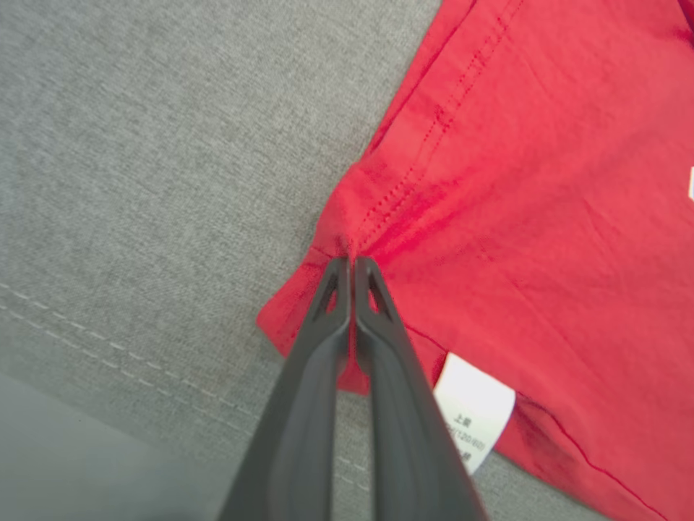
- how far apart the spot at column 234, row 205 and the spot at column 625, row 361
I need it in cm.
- Looks like 17.0 cm.
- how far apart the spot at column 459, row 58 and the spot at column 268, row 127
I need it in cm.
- Looks like 8.0 cm.
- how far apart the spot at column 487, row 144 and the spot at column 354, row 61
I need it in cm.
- Looks like 5.8 cm.
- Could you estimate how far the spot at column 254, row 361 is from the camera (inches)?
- Maybe 4.4 in.
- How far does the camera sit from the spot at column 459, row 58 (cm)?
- Looks like 13.3 cm.
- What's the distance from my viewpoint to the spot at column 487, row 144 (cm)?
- About 13.3 cm from the camera.
